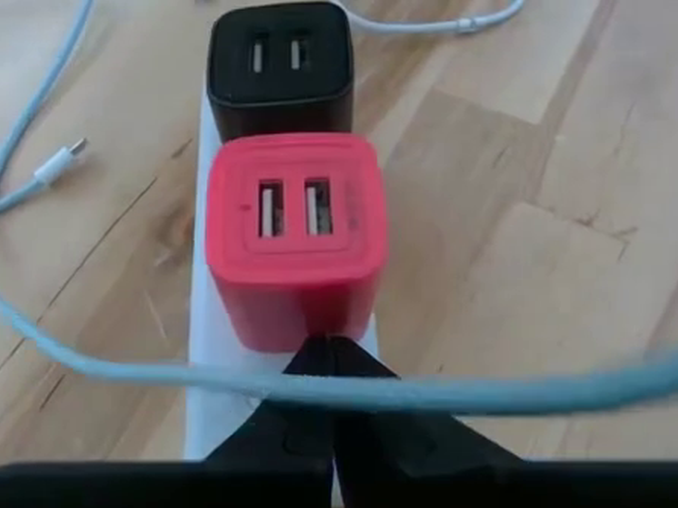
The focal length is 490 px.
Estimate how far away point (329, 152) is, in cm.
9.4
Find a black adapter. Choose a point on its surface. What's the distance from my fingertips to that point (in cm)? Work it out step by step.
Where the fingertips would meet: pixel (329, 361), depth ≈ 11.0 cm
Black adapter: pixel (281, 52), depth ≈ 11.0 cm
Ahead = object depth − fingertip depth = 11.0 − 11.0 = 0.0 cm
Right of the fingertips ≈ -1.0 cm
Down from the fingertips ≈ -6.9 cm
Straight-line distance = √(ahead² + right² + down²) = √(0.0² + (-1.0)² + (-6.9)²) = 7.0 cm
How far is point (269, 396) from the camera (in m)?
0.076
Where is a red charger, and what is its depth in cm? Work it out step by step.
Position in the image: (298, 209)
Edges: (205, 241), (386, 241)
Size in the image = 386 − 205 = 181 px
Real size ≈ 3.2 cm
Depth = focal length × real size / size in the image = 490 × 3.2 / 181 = 8.7 cm
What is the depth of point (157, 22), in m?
0.229
